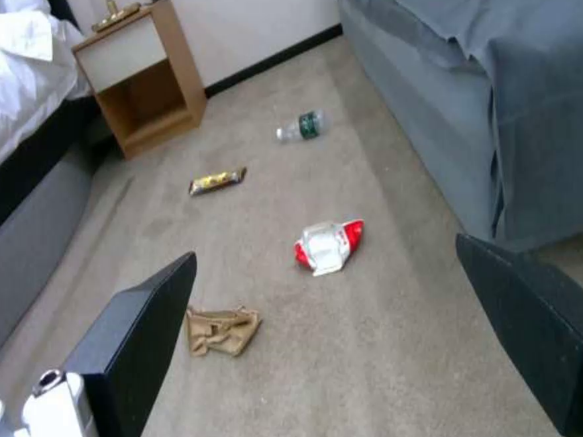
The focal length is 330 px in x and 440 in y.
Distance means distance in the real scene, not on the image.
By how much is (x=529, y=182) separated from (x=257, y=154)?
89.5 cm

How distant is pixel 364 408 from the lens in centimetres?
48.7

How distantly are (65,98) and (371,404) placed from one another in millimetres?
1508

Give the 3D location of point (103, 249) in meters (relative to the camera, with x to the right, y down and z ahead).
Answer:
(-0.639, 0.078, 1.126)

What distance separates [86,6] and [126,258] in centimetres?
119.7

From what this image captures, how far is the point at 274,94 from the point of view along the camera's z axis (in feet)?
5.027

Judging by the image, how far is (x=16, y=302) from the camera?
100.6cm

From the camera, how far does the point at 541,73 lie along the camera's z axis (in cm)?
35.9

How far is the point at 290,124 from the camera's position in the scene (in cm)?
114.0

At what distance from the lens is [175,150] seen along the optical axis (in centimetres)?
150.8

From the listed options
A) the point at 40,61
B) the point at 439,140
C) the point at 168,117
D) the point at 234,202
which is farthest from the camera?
the point at 168,117

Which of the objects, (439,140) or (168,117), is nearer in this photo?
(439,140)

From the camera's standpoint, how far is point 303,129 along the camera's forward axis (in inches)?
43.18

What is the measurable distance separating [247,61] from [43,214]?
3.634ft

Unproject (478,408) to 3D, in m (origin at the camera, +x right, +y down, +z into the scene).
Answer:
(0.253, 0.193, 0.433)

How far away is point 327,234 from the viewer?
697 millimetres

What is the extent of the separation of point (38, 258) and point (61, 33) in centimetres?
86.3

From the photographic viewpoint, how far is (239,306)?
2.366 feet

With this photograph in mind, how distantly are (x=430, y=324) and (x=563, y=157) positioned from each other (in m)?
0.260

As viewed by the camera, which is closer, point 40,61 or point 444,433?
point 444,433

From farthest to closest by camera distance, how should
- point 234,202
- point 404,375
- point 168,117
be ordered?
point 168,117, point 234,202, point 404,375

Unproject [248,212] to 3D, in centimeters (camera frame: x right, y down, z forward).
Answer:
(-12.3, -1.4, 95.8)

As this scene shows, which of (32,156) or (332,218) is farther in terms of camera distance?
(32,156)
